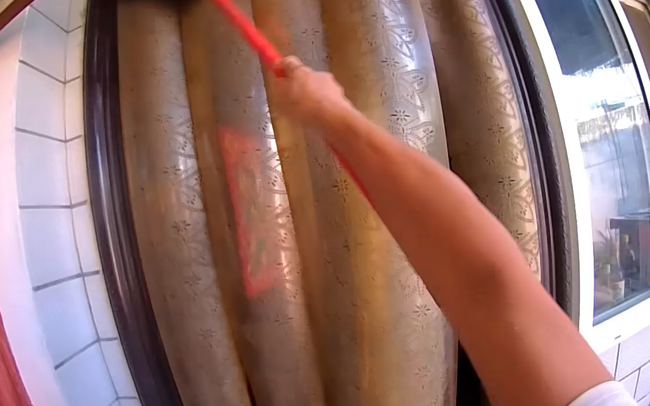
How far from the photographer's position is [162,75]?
0.585 metres

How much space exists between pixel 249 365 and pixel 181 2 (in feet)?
2.338

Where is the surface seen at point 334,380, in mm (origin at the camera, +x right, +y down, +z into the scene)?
(19, 314, 574)

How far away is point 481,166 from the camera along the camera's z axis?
1.968ft

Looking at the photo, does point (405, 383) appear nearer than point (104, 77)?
Yes

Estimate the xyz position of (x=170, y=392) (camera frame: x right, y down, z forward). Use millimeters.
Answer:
(-296, 357, 561)

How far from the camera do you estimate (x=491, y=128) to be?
580 millimetres

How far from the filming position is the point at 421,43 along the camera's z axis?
22.46 inches

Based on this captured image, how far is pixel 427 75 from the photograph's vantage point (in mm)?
559

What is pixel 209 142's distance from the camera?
2.042 ft

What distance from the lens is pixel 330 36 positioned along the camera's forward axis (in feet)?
1.880

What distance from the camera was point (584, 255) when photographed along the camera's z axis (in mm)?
611

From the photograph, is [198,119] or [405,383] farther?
[198,119]

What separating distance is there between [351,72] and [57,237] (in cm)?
61.3

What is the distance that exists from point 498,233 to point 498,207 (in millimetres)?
416

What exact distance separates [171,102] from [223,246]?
11.18 inches

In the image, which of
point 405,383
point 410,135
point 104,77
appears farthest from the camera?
point 104,77

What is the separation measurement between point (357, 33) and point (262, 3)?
199 millimetres

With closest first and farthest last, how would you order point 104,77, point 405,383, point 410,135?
point 405,383
point 410,135
point 104,77

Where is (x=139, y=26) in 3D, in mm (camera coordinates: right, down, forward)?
(-365, -372, 586)

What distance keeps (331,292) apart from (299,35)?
45.3 centimetres

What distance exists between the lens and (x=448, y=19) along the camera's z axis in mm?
591
